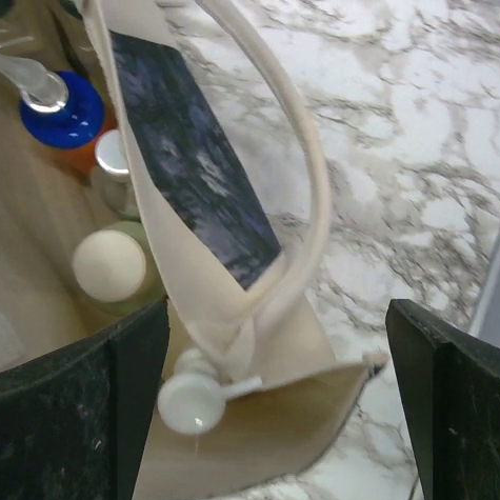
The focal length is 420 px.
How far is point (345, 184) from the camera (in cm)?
45.9
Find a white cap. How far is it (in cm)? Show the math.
Pixel: (110, 265)
Endpoints: (84, 240), (136, 292)
Size in the image = sqrt((136 - 84)^2 + (292 - 240)^2) = 74 px
True size ≈ 4.7 cm
Distance = focal length * true size / size in the image = 420 * 4.7 / 74 = 26.7 cm
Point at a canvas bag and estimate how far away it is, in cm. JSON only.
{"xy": [25, 215], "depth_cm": 32.1}
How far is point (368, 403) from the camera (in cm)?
44.6
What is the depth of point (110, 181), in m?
0.297
